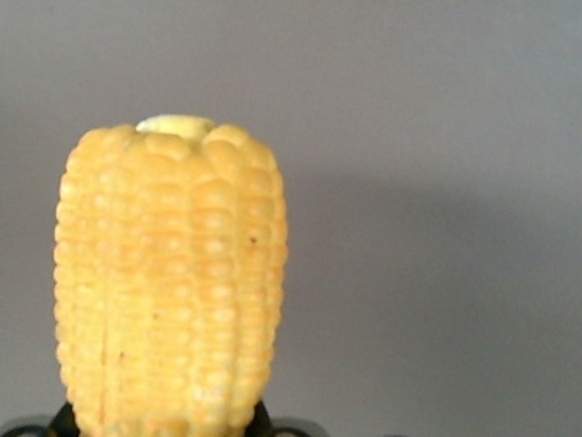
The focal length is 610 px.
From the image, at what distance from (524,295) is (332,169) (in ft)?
0.486

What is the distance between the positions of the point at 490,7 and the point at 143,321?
1.017 feet

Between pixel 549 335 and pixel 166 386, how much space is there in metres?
0.357

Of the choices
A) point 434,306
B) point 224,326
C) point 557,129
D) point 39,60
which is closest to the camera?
point 224,326

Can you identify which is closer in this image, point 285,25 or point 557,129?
point 285,25

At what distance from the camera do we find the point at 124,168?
114 millimetres

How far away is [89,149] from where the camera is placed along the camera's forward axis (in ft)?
0.392

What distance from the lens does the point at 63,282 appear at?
12.1 cm

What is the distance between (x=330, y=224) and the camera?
1.254 feet

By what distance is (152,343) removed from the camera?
0.375 ft

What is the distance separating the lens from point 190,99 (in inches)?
13.86

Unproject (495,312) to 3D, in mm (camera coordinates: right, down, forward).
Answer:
(128, 59, 408)

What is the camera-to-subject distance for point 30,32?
333 mm

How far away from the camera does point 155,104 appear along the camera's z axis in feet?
1.153

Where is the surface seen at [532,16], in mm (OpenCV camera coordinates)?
(137, -116, 355)

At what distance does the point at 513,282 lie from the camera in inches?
15.87

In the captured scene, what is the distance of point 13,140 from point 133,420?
286 mm

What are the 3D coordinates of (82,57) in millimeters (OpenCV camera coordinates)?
(-123, -95, 340)

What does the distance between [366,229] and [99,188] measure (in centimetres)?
28.2

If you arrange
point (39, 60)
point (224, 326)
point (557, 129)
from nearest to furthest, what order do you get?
1. point (224, 326)
2. point (39, 60)
3. point (557, 129)

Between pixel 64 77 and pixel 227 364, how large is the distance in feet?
0.914

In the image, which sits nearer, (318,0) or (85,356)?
(85,356)
